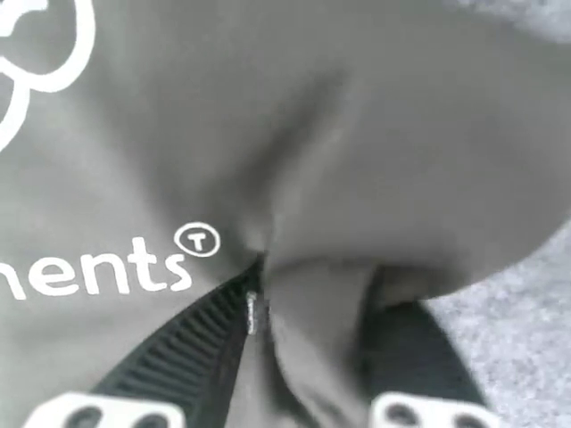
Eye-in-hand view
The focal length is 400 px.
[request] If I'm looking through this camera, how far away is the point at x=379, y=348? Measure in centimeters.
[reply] ~10 cm
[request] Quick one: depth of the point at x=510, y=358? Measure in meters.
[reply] ~0.13 m
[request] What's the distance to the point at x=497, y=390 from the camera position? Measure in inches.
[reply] ~5 in
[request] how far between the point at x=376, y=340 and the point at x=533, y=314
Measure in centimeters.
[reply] ~6 cm
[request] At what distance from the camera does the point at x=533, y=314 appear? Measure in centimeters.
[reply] ~12 cm
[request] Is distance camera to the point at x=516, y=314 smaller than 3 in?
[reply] no
